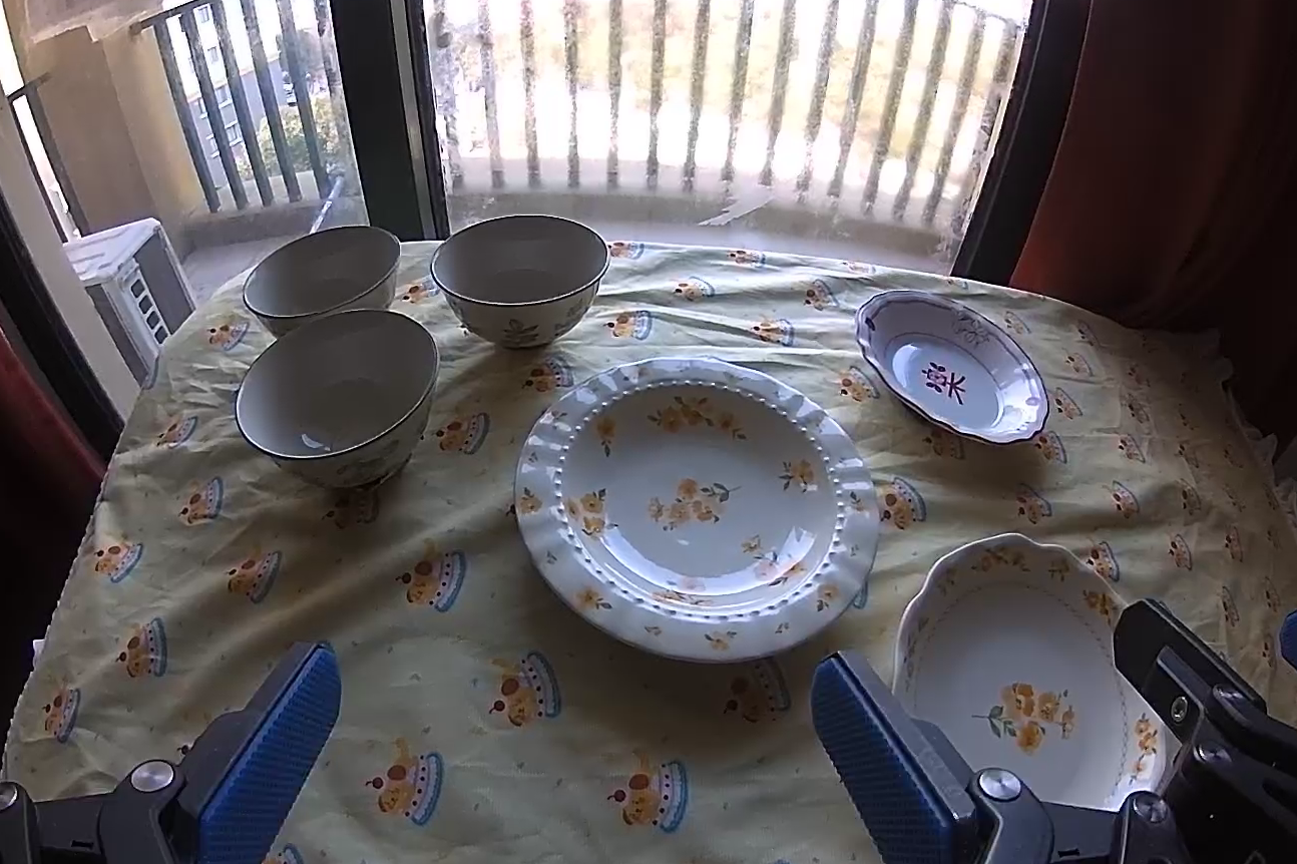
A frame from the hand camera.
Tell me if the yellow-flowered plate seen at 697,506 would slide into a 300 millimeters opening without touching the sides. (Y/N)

Y.

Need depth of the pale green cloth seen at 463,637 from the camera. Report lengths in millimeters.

Depth: 313 millimeters.

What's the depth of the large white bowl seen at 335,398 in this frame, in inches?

14.6 inches.

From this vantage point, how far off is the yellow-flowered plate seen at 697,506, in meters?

Its depth is about 0.359 meters.

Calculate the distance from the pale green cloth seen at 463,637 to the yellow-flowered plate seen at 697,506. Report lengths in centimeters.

It's about 15.4 centimeters.

